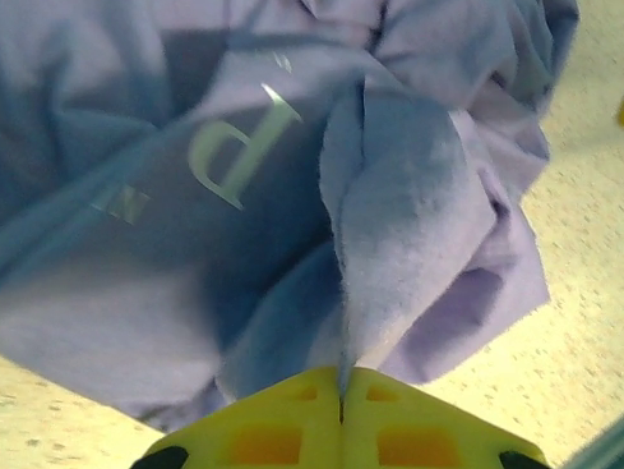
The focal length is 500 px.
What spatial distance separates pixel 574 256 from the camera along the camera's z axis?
14.47 inches

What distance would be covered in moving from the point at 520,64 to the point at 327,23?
4.34 inches

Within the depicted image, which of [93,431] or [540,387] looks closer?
[93,431]

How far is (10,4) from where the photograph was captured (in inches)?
7.24

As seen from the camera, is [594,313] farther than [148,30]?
Yes

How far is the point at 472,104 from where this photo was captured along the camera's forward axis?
0.883 ft

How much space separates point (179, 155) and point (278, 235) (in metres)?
0.06

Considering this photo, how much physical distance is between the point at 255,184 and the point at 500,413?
0.23 m

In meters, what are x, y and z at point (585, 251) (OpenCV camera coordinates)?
(0.211, 0.013, 0.374)

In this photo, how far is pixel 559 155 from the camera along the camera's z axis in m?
0.37

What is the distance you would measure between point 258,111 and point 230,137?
16 millimetres

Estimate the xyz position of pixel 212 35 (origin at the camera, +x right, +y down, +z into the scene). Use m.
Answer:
(-0.048, -0.095, 0.236)

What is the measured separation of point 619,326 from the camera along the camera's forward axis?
384 millimetres

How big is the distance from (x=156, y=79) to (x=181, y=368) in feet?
0.40

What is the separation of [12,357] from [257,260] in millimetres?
94

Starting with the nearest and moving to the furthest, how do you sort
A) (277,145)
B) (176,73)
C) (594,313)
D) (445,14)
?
(277,145) < (176,73) < (445,14) < (594,313)

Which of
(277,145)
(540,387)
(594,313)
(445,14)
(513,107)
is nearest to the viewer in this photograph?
(277,145)

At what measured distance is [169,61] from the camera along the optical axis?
8.72 inches

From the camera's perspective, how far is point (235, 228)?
0.658 feet

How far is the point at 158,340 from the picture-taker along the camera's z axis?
0.638ft

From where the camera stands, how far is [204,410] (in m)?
0.23

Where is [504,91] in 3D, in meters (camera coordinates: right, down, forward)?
(0.106, -0.079, 0.265)

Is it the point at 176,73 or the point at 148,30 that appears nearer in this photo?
the point at 148,30
